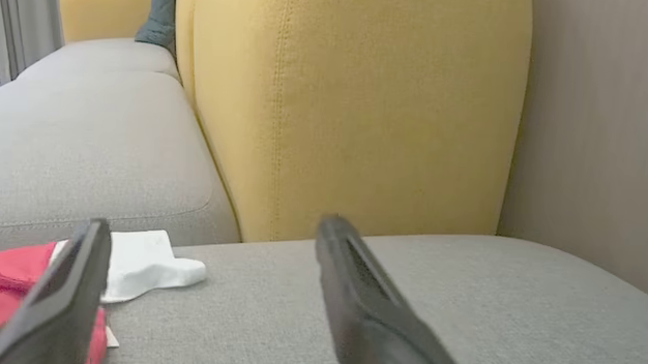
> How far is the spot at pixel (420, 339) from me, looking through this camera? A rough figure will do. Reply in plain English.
Measured from the camera, the spot at pixel (420, 339) is 8 cm away.
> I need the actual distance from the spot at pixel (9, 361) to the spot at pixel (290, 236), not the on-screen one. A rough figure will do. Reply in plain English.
The spot at pixel (9, 361) and the spot at pixel (290, 236) are 54 cm apart.
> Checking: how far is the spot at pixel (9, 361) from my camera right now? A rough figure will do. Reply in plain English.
From the viewpoint of this photo, the spot at pixel (9, 361) is 7 cm away.
